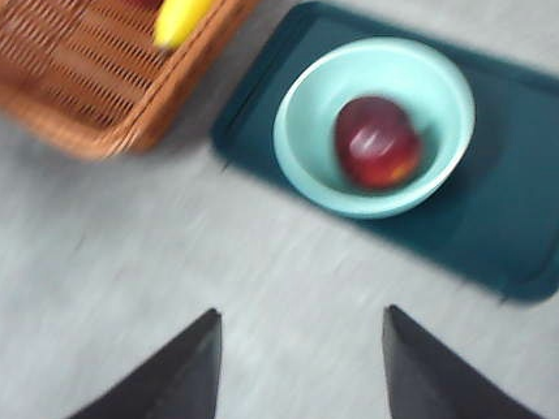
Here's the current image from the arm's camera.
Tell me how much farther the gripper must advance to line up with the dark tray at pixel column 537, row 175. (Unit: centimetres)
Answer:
25.9cm along the approach axis.
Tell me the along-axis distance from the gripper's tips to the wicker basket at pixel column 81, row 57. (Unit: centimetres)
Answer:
40.8cm along the approach axis.
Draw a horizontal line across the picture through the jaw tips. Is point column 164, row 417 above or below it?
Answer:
Point column 164, row 417 appears below the jaw tips in the picture.
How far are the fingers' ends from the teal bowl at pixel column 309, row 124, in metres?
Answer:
Roughly 0.287m.
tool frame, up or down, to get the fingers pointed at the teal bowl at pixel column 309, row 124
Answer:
Move down.
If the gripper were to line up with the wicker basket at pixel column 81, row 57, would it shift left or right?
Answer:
I'd say left.
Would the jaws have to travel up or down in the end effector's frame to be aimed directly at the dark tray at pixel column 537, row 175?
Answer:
Shift down.
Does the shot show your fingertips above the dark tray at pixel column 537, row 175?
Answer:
No.
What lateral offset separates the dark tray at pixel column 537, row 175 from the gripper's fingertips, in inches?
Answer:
6.1in to the right, approximately.
